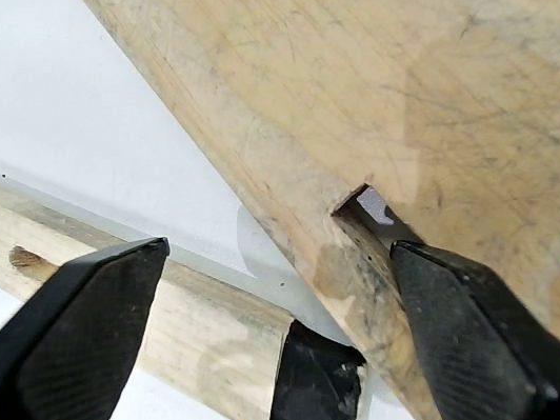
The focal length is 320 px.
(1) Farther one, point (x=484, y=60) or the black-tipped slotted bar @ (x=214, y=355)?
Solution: The black-tipped slotted bar @ (x=214, y=355).
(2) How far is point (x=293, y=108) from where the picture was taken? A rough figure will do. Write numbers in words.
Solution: Eleven centimetres.
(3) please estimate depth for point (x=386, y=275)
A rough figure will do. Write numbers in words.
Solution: Ten centimetres.
